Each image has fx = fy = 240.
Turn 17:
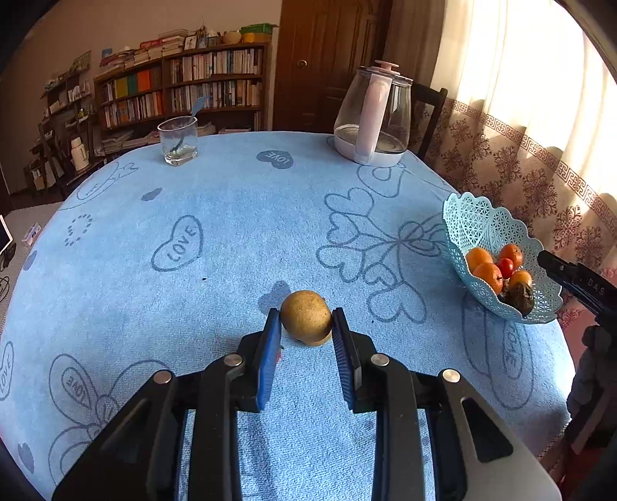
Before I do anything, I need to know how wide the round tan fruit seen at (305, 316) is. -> Approximately 2.4 cm.
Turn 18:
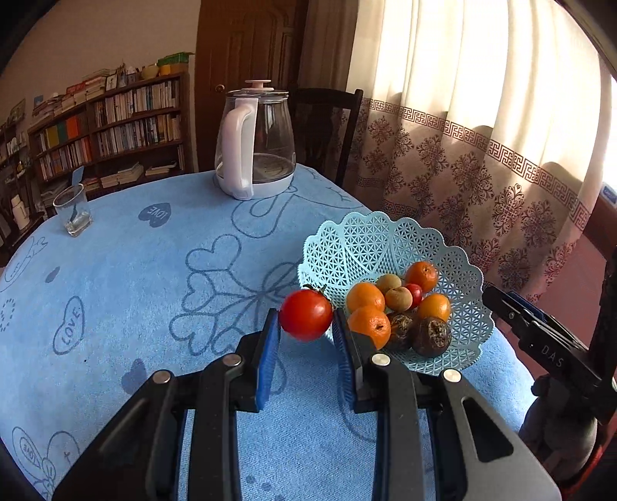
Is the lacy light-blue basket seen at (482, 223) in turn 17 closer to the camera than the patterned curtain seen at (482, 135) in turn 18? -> Yes.
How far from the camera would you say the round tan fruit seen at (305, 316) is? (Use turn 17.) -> Approximately 10.7 cm.
